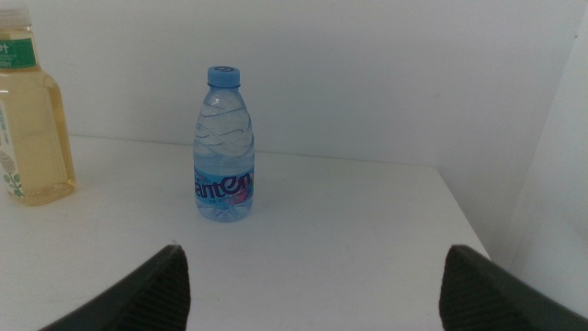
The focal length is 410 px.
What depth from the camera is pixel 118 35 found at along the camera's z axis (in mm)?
580

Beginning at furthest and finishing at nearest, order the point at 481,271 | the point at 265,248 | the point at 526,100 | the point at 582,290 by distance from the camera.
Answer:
the point at 526,100
the point at 582,290
the point at 265,248
the point at 481,271

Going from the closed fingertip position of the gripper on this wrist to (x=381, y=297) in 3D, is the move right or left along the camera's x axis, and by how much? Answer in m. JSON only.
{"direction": "right", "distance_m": 0.077}

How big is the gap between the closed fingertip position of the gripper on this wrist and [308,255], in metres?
0.310

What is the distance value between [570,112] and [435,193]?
0.201 meters

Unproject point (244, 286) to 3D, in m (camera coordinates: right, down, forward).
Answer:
(-0.039, 0.107, 0.373)

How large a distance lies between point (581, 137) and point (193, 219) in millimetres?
484

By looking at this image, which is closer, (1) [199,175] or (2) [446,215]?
(1) [199,175]

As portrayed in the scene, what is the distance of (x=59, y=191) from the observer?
0.475m

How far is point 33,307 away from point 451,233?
424 mm

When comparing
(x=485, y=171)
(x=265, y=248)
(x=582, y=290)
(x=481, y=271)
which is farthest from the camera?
(x=485, y=171)

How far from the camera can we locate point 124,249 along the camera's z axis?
0.406 metres

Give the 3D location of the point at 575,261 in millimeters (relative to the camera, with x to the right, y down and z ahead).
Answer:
(352, 115, 508)

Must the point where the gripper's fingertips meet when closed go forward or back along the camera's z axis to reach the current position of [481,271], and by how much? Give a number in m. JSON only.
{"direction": "back", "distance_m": 0.022}

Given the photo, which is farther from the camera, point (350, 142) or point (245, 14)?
point (350, 142)

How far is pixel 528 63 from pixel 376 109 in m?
0.211

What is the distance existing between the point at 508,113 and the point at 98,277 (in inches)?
22.30

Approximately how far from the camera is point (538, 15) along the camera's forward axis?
0.541 metres

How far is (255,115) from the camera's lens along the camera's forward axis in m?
0.623

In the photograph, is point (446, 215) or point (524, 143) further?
point (524, 143)

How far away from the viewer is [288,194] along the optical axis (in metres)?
0.535

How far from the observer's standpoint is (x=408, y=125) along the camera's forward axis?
2.029ft

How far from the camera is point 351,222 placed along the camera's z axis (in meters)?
0.486

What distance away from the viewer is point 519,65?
572mm

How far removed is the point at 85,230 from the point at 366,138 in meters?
0.399

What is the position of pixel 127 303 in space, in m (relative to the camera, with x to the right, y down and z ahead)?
(-0.033, 0.028, 0.085)

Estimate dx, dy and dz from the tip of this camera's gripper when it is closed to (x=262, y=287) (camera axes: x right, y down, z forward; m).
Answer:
(-0.030, 0.076, 0.255)
